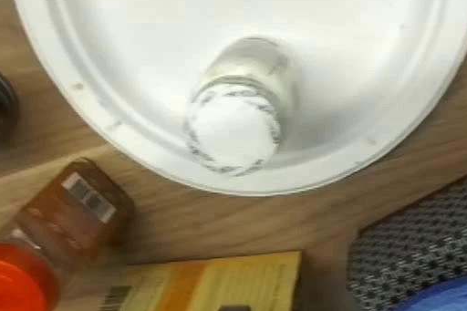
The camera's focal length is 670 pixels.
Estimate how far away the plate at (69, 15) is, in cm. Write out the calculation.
Physical span ≈ 21.0 cm
Opposite edges: (35, 51), (466, 51)
Apparent span = 466 − 35 = 431 px
Depth = focal length × physical span ÷ apparent span = 670 × 21.0 ÷ 431 = 32.6 cm
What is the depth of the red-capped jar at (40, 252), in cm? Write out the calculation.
Physical span ≈ 3.8 cm
Opposite edges: (10, 220), (66, 279)
Apparent span = √((66 − 10)² + (279 − 220)²) = 81 px
Depth = focal length × physical span ÷ apparent span = 670 × 3.8 ÷ 81 = 31.4 cm
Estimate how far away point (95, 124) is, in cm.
34.6
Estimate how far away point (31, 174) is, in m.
0.387
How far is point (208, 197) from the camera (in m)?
0.384
